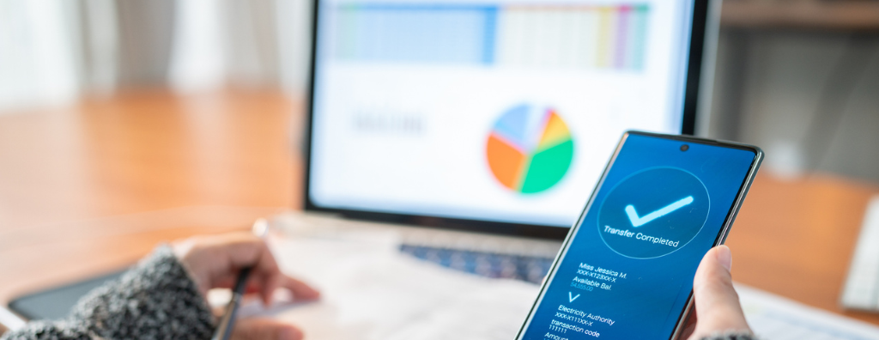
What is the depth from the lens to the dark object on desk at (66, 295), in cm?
49.5
